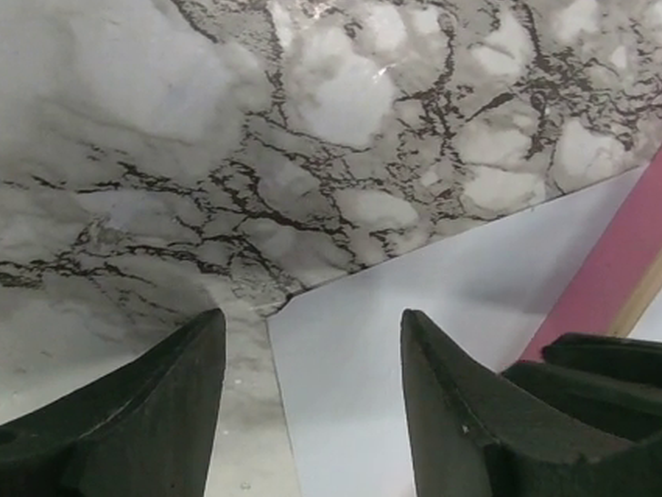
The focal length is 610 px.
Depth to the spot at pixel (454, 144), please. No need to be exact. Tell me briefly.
It's 16 centimetres away.
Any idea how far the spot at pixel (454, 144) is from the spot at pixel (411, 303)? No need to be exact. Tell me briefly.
roughly 5 centimetres
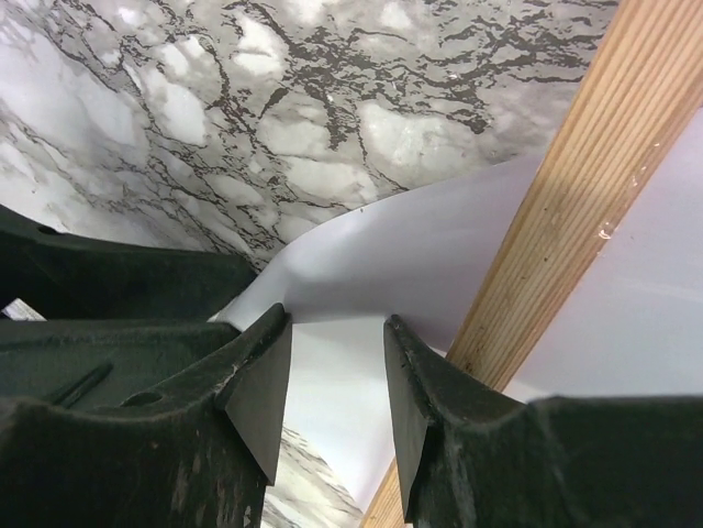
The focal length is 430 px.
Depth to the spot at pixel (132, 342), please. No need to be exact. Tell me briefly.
It's 11 centimetres away.
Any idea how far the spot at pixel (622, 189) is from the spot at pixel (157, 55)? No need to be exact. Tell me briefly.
roughly 14 centimetres
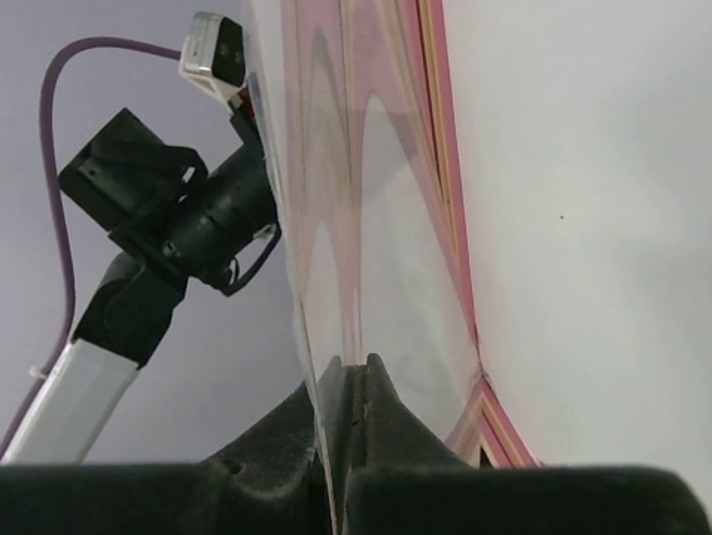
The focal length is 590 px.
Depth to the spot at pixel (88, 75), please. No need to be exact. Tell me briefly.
It's 68 centimetres away.
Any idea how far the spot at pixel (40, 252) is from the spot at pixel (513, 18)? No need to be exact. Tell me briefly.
roughly 68 centimetres
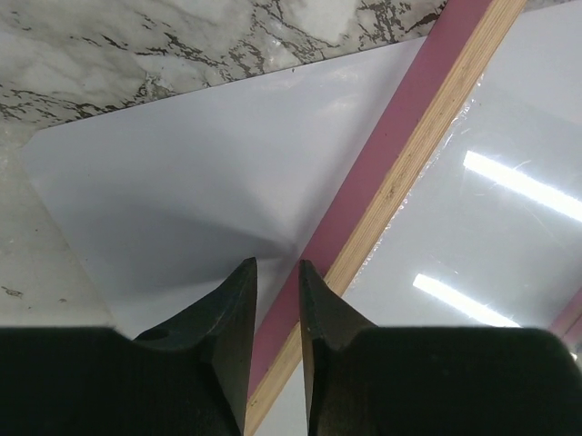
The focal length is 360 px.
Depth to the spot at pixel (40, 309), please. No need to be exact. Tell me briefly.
It's 12 centimetres away.
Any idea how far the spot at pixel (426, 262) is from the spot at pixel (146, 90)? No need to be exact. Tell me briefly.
roughly 17 centimetres
